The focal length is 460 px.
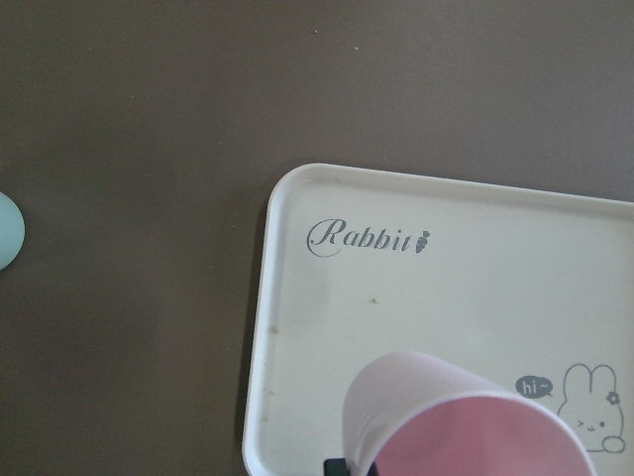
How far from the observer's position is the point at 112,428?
0.968 feet

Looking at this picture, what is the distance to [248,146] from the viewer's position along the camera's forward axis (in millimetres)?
320

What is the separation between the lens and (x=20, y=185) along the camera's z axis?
29.9 cm

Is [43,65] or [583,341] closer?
[43,65]

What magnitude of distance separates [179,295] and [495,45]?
0.973ft

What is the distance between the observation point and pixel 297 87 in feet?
1.076

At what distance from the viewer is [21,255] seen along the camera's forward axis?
296mm

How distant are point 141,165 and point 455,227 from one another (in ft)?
0.733

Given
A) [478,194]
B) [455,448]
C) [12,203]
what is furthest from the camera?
[478,194]

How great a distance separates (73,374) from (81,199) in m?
0.113

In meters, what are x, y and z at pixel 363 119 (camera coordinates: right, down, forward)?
(0.033, -0.087, 0.332)

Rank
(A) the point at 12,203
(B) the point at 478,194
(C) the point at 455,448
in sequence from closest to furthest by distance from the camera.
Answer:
(C) the point at 455,448 → (A) the point at 12,203 → (B) the point at 478,194

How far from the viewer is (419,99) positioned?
0.339 m

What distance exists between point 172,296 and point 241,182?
0.089 metres

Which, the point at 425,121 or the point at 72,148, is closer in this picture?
the point at 72,148

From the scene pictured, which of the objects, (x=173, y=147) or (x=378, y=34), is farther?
(x=378, y=34)

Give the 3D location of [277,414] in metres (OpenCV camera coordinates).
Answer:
(-0.026, 0.116, 0.308)

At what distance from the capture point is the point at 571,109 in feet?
1.162

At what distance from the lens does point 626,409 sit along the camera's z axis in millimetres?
339

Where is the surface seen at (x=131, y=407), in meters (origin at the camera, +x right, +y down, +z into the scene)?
(-0.120, 0.107, 0.297)

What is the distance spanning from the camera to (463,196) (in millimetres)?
336

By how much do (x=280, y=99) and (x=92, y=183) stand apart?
139mm

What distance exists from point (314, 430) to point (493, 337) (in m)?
0.143
